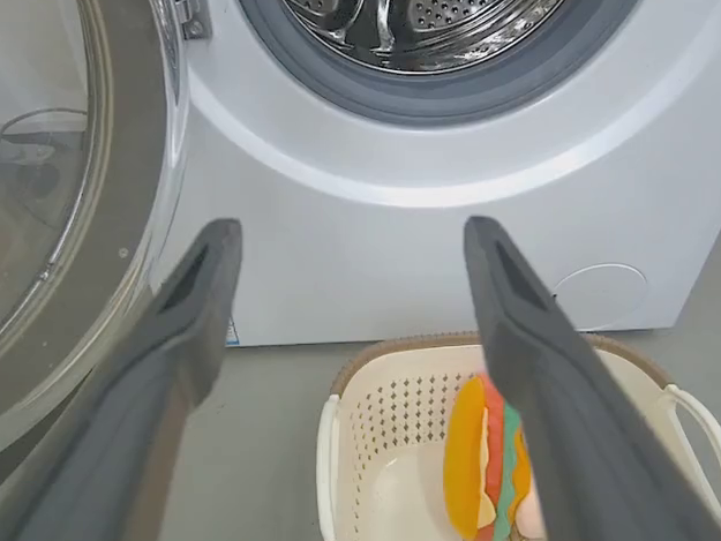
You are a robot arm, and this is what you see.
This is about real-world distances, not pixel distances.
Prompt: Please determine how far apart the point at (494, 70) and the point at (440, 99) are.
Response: 5.5 cm

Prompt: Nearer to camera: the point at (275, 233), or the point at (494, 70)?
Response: the point at (494, 70)

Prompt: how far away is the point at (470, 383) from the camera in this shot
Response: 53.2 cm

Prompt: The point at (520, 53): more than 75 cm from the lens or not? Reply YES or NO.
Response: NO

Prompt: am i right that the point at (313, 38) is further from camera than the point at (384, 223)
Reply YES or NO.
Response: NO

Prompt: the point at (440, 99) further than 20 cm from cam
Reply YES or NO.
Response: YES

